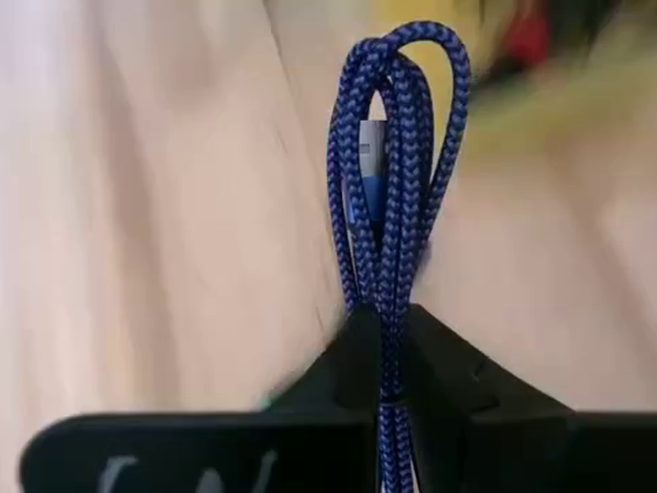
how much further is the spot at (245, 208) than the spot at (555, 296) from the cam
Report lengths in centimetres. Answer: My estimate is 5.8 centimeters.
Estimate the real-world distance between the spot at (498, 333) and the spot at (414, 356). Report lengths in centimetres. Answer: About 15.3 centimeters apart.
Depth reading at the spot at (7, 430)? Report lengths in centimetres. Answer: The depth is 28.3 centimeters.
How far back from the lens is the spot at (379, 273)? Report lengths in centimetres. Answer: Roughly 10.3 centimeters from the viewpoint.
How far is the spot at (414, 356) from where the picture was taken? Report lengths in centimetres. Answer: I'd say 8.1 centimeters.
